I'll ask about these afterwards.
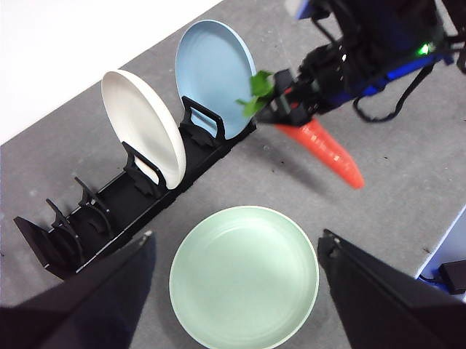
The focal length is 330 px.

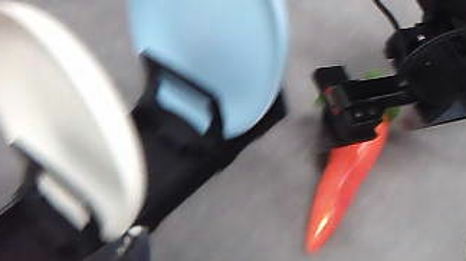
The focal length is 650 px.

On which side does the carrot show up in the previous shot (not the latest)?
Right
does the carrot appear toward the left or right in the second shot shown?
Right
